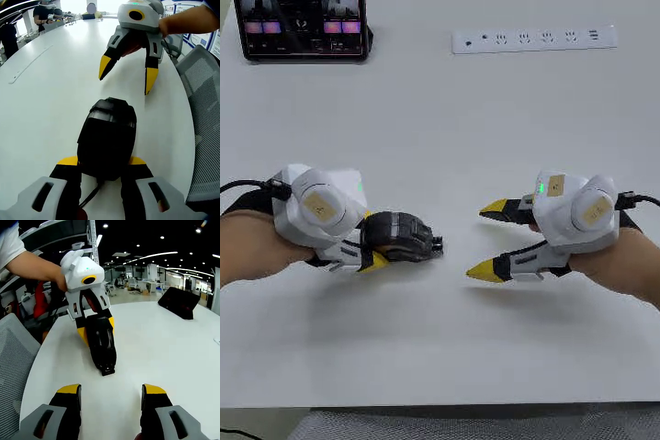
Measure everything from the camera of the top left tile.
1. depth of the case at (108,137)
Close to 66 millimeters.
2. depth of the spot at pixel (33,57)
Close to 315 millimeters.
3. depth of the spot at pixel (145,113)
Close to 181 millimeters.
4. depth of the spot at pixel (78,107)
Close to 180 millimeters.
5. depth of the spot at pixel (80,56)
Close to 281 millimeters.
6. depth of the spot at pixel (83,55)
Close to 285 millimeters.
